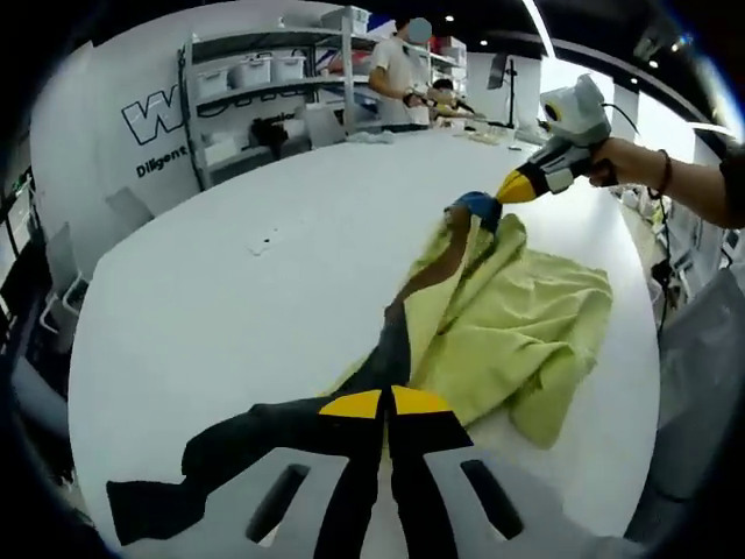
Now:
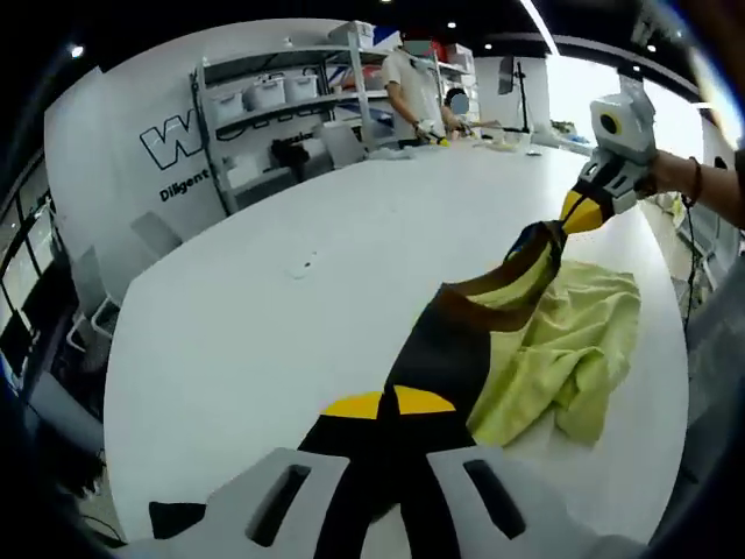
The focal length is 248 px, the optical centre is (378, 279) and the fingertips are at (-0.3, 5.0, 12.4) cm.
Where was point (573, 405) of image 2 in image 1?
[531, 401]
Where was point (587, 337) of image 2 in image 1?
[552, 329]
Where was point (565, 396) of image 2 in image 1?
[525, 390]
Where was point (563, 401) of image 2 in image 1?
[522, 394]
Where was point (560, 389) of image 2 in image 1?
[525, 382]
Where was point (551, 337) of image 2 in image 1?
[509, 324]
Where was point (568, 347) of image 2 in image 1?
[530, 337]
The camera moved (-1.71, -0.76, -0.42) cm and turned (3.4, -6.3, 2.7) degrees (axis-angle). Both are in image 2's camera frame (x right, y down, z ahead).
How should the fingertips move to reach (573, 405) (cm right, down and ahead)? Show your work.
In image 1: (531, 401)
Lens distortion: too large to triangulate
Depth by eye ≈ 11.3 cm
Right of the camera ≈ 13.4 cm
Down from the camera ≈ 8.7 cm
Offset = (right, down, depth) - fingertips = (13.4, 8.7, 11.3) - (-0.3, 5.0, 12.4) = (13.7, 3.7, -1.1) cm
Between the fingers? no
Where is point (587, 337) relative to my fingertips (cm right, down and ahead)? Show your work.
In image 1: (552, 329)
Lens distortion: too large to triangulate
Depth by eye ≈ 17.4 cm
Right of the camera ≈ 20.6 cm
Down from the camera ≈ 5.7 cm
Offset = (right, down, depth) - fingertips = (20.6, 5.7, 17.4) - (-0.3, 5.0, 12.4) = (20.9, 0.7, 5.0) cm
Between the fingers? no
